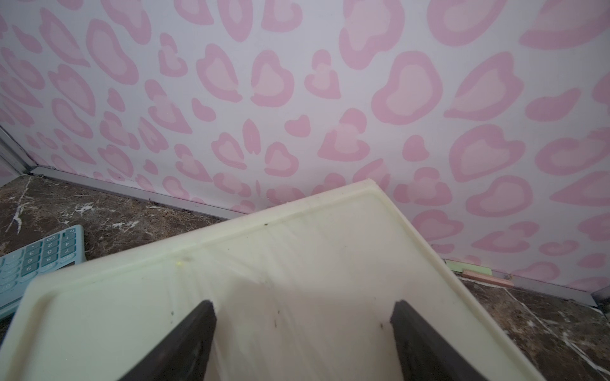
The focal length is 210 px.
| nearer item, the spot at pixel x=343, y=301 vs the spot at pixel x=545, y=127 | The spot at pixel x=343, y=301. |
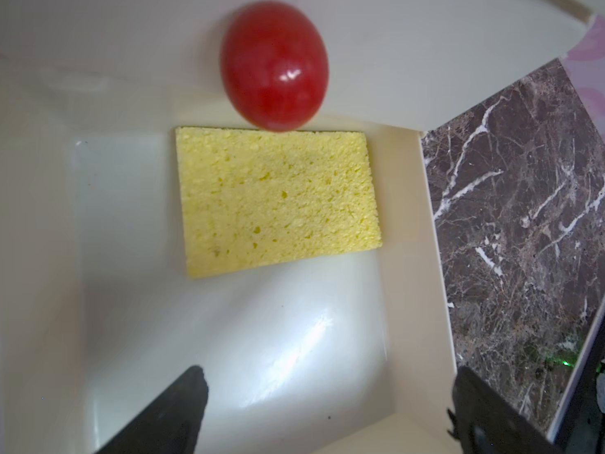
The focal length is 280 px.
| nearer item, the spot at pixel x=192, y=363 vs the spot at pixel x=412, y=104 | The spot at pixel x=412, y=104. |
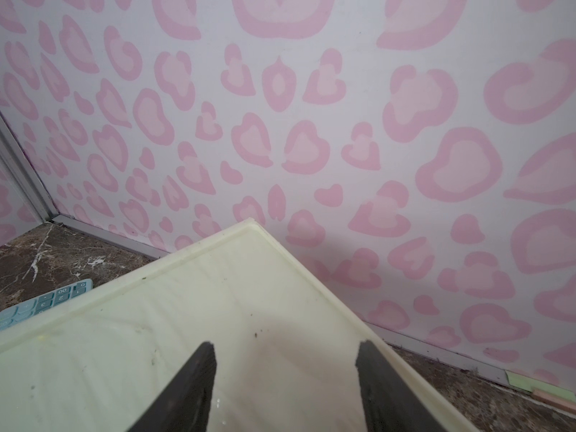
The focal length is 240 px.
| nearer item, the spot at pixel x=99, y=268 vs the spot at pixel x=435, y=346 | The spot at pixel x=435, y=346. |
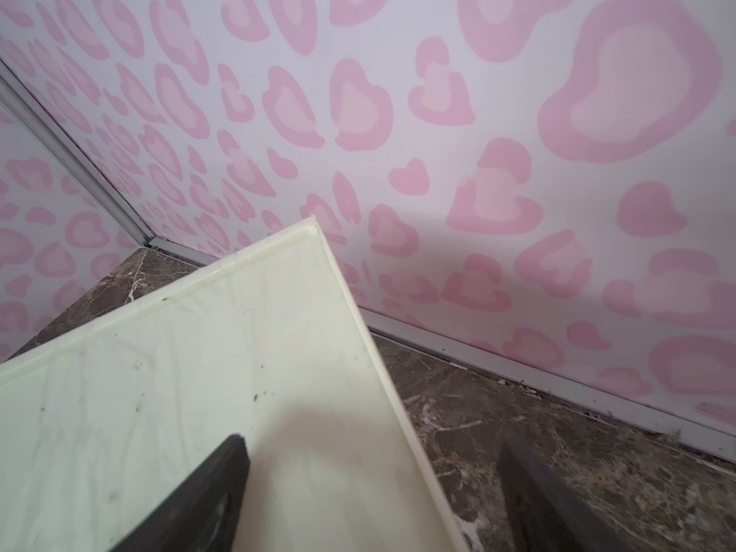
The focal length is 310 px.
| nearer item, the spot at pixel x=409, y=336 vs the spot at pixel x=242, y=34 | The spot at pixel x=242, y=34. |
